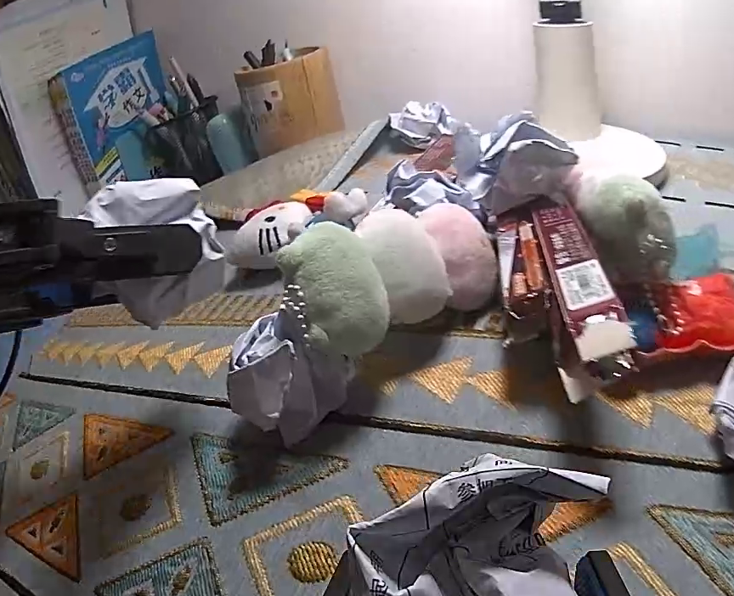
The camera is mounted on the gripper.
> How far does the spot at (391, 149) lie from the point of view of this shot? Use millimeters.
Close to 505 mm.
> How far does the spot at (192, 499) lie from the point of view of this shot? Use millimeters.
Close to 204 mm.
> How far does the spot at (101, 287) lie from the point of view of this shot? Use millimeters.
Close to 208 mm.
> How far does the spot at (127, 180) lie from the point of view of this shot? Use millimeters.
Close to 570 mm.
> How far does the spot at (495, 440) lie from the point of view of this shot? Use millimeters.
Close to 186 mm.
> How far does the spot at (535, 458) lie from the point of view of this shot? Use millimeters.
Close to 174 mm.
